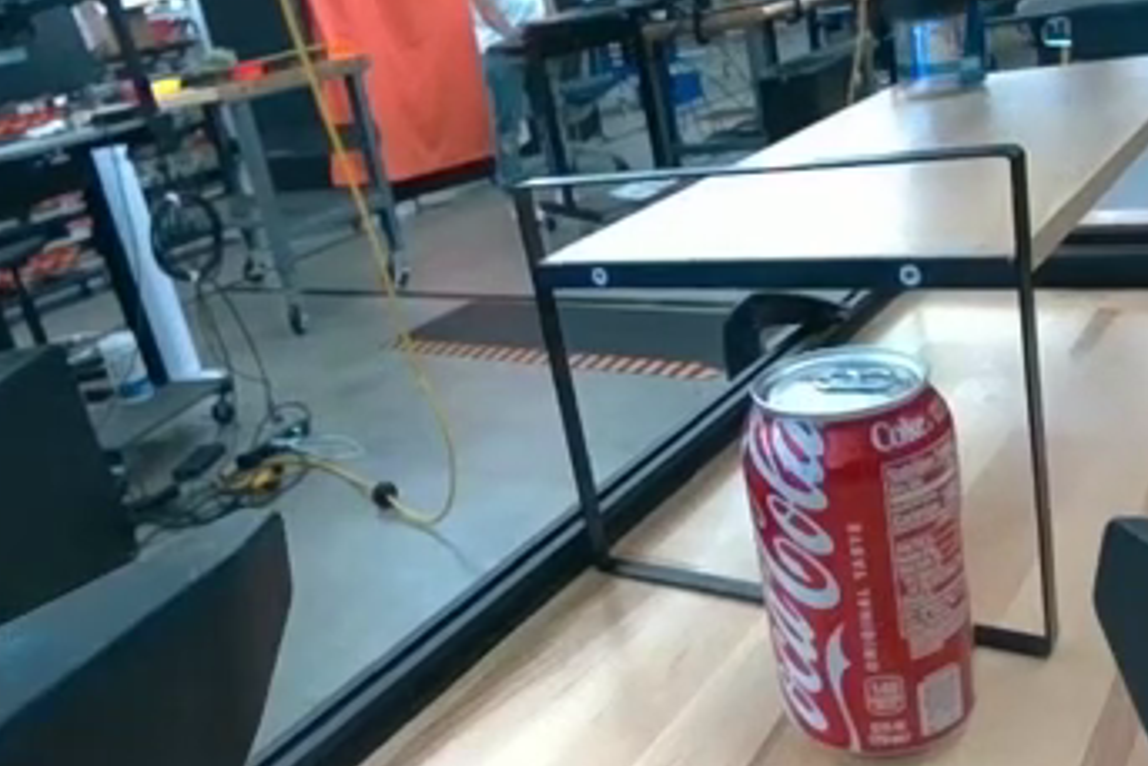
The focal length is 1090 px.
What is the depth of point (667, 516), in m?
0.532
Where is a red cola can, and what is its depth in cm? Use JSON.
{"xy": [865, 556], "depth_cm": 31.7}
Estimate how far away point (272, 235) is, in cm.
490.3
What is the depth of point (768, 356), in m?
0.667
